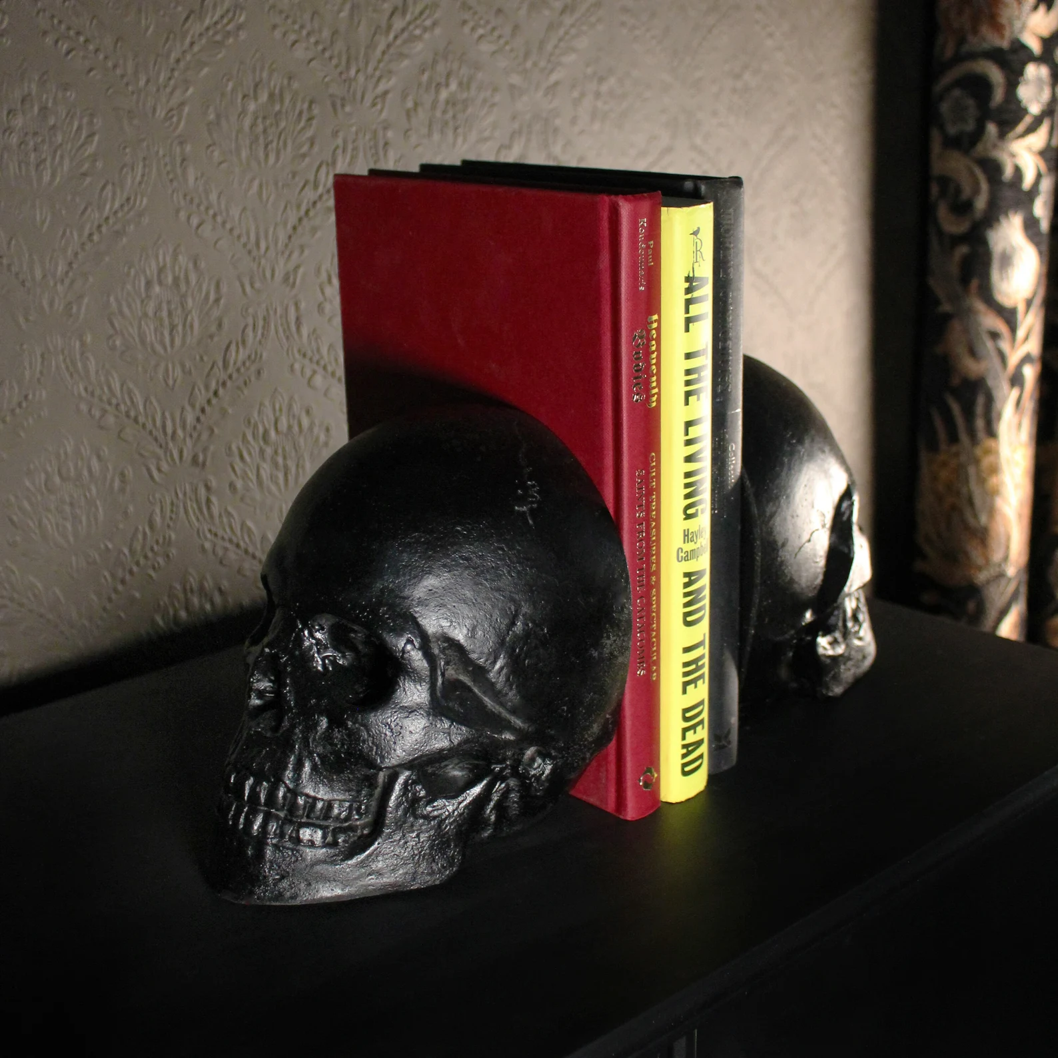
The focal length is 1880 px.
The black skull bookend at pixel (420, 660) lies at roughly 703 millimeters from the camera.
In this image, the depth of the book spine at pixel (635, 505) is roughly 760 millimeters.
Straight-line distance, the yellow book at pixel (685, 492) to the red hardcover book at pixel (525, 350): 88 millimeters.
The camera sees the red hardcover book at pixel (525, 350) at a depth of 769 millimeters.
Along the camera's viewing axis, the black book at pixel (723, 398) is 783 millimeters out.
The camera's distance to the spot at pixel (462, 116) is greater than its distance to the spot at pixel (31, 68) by 162 millimeters.
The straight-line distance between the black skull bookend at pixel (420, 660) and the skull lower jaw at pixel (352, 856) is 85 millimeters.
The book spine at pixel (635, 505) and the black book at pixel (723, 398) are 63 millimeters apart.
